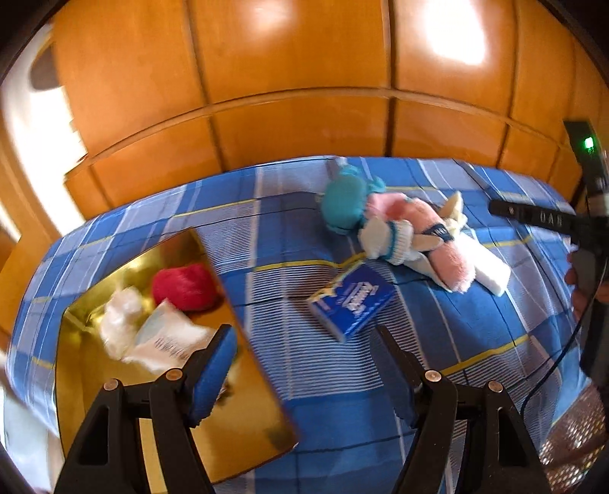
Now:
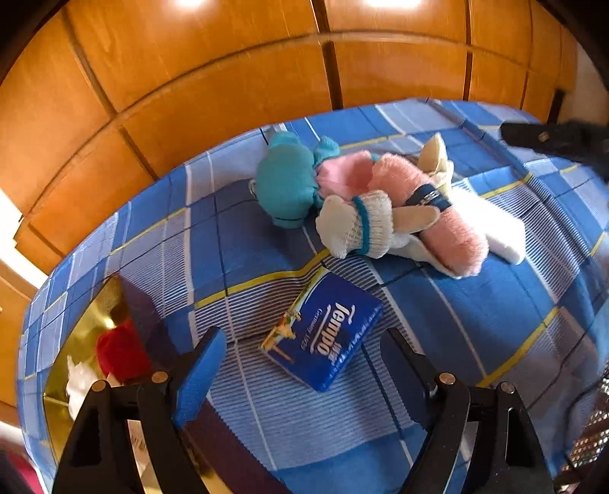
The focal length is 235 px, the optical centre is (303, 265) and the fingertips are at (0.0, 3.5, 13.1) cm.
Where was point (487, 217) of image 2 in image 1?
[480, 257]
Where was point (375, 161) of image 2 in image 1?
[408, 202]
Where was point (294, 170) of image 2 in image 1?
[351, 194]
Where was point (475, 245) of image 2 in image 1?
[464, 267]
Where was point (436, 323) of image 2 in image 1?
[429, 317]
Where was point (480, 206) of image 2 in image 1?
[479, 250]
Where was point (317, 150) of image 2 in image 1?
[369, 185]
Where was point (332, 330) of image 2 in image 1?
[360, 296]
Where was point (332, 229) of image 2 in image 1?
[370, 238]
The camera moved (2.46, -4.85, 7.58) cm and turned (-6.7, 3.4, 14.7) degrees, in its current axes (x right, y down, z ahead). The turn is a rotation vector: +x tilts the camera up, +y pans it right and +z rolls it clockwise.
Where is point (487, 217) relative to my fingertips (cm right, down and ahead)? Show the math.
Match in image 1: (480, 257)
Lens distortion: too large to triangulate
Depth by eye ≈ 17.4 cm
Right of the camera ≈ 18.0 cm
Down from the camera ≈ -4.8 cm
From the fingertips = (right, down, depth) − fingertips = (18.0, -4.8, 17.4) − (0.0, 3.5, 13.1) = (18.0, -8.3, 4.3) cm
Between the fingers? no
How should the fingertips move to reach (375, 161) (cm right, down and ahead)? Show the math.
Match in image 1: (408, 202)
Lens distortion: too large to triangulate
Depth by eye ≈ 19.8 cm
Right of the camera ≈ 6.8 cm
Down from the camera ≈ -9.8 cm
From the fingertips = (right, down, depth) − fingertips = (6.8, -9.8, 19.8) − (0.0, 3.5, 13.1) = (6.8, -13.3, 6.7) cm
Between the fingers? no
